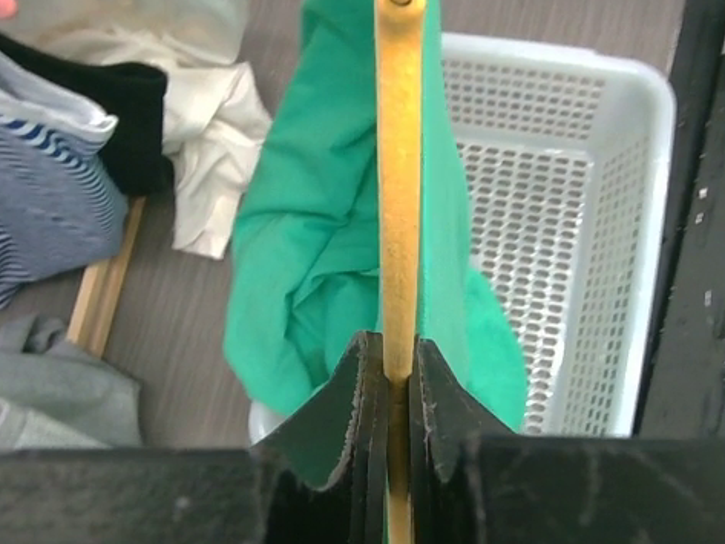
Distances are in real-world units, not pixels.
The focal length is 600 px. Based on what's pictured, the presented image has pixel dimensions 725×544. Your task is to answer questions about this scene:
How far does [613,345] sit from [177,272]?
0.41m

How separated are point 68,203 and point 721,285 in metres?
0.51

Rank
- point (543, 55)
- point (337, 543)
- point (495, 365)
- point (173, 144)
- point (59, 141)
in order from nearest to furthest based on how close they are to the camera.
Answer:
point (337, 543)
point (59, 141)
point (543, 55)
point (495, 365)
point (173, 144)

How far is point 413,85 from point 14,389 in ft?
1.49

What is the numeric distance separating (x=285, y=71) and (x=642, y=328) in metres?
0.42

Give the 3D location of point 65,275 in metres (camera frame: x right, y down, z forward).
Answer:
(-0.297, 0.003, 0.624)

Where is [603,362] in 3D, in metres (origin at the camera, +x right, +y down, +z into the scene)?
(0.178, 0.067, 0.431)

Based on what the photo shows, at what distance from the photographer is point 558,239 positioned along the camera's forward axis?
20.30 inches

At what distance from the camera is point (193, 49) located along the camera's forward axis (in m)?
0.52

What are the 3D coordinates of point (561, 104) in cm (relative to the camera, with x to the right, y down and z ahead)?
(16.3, -13.7, 48.1)

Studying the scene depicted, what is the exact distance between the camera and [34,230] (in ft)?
1.64

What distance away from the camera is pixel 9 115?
0.29 metres

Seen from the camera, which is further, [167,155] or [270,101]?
[270,101]

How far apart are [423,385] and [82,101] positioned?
0.29 meters

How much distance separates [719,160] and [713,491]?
566 millimetres

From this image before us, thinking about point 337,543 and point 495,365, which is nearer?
point 337,543

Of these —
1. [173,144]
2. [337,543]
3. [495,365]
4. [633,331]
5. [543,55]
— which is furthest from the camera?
[173,144]

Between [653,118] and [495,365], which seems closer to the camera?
[653,118]

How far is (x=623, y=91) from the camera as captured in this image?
0.44 m

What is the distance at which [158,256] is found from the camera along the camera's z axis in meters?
0.60

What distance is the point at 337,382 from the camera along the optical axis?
0.11 m

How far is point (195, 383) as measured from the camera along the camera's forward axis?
57.6cm

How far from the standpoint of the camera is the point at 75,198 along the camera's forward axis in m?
0.41
